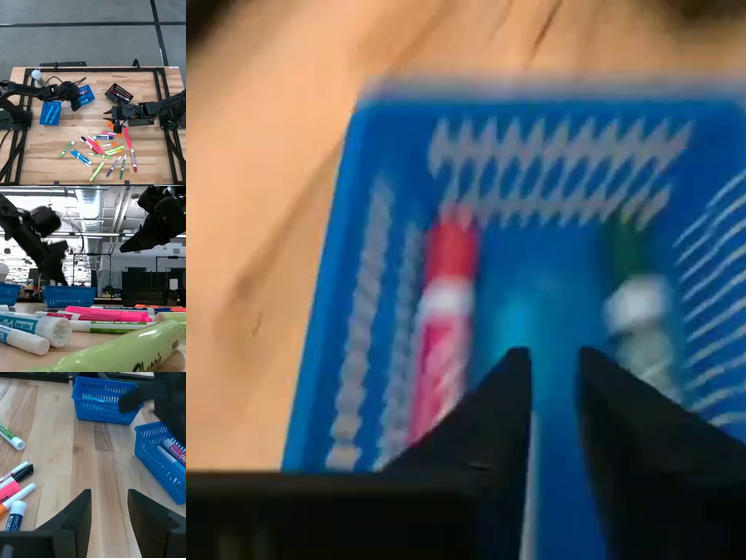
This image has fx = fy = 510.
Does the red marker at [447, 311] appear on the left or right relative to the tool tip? Left.
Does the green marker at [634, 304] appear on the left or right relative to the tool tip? Right.
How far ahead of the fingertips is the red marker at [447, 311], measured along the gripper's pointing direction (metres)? 0.049 meters.
